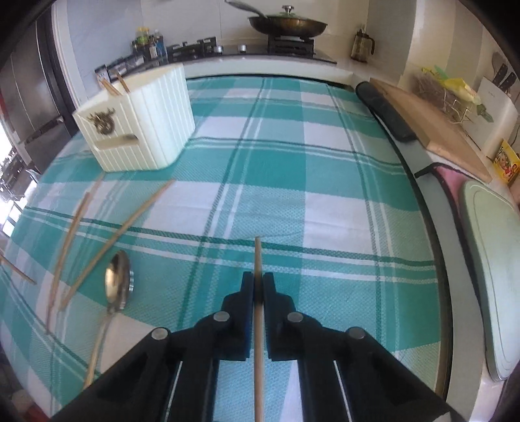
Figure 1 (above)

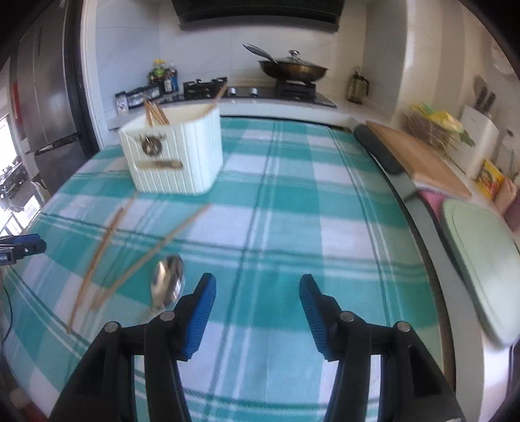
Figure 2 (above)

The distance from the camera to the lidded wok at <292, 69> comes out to 620 millimeters.
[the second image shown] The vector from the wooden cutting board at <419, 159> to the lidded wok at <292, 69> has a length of 613 millimeters.
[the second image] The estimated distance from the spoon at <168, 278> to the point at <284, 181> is 256 millimeters.
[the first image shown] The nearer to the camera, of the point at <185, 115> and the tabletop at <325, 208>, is the tabletop at <325, 208>.
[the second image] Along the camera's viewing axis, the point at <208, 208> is 301 millimeters out.
